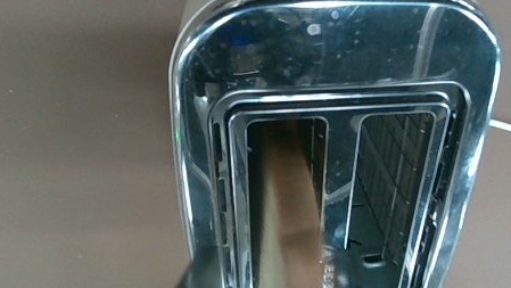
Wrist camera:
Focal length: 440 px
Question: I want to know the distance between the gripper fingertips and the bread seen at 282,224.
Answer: 2.5 centimeters

